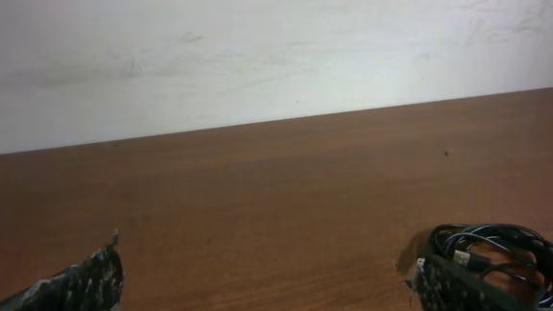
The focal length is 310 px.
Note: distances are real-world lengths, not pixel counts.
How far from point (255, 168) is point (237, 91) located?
0.188 m

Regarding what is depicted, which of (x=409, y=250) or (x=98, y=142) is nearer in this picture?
(x=409, y=250)

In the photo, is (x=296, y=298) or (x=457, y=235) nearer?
(x=296, y=298)

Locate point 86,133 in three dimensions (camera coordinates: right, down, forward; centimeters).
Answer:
(-36.1, -4.1, 59.1)

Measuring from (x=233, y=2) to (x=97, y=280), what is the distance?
53.0 centimetres

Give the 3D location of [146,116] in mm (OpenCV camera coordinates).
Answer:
(-247, -74, 593)

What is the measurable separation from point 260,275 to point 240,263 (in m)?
0.027

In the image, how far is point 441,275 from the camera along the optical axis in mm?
88

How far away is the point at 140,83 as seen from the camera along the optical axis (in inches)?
22.21

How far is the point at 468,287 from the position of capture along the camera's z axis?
0.076 metres

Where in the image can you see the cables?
(507,254)

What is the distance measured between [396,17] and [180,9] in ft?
1.254

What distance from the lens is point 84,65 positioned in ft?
1.760

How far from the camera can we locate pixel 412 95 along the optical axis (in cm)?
65.0

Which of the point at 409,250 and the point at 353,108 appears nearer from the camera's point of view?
the point at 409,250

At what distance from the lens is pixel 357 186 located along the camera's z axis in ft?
1.376

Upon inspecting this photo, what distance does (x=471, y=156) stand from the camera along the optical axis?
46.4 centimetres

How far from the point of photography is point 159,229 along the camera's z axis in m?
0.371
